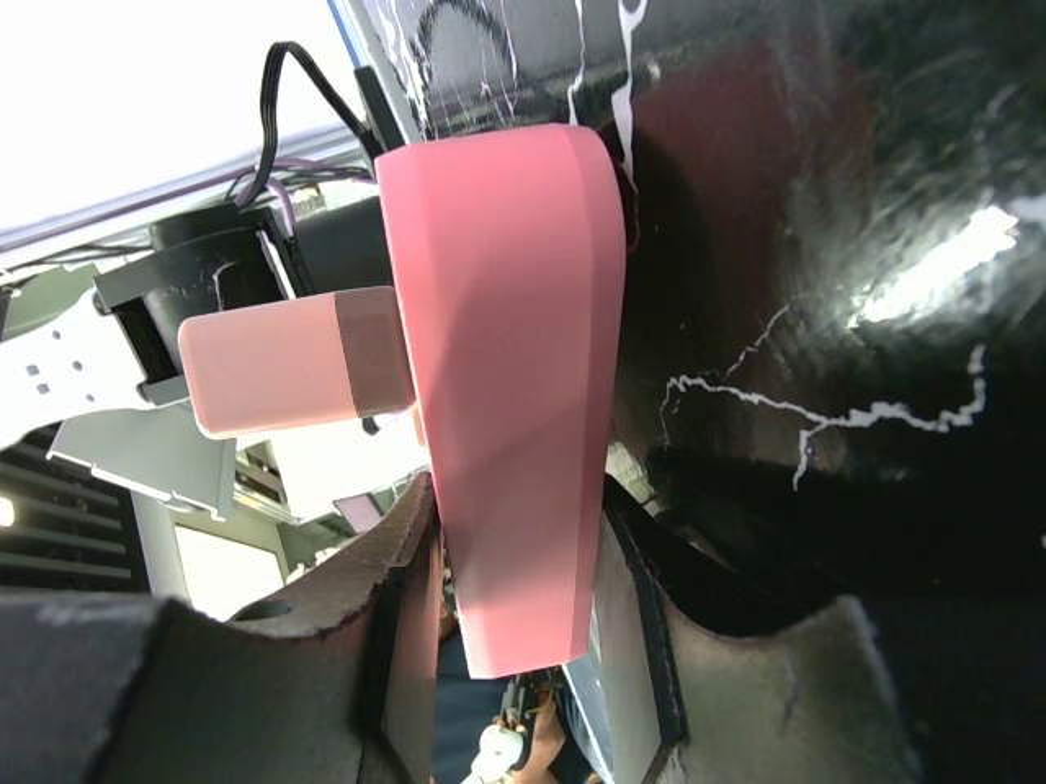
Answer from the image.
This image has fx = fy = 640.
- What depth would a depth sensor at the camera report for the pink block at (502,221) (cm)? Spell it out.
- eight centimetres
- Hey, how wide's the pink block at (502,221) (cm)? Spell it out.
- three centimetres
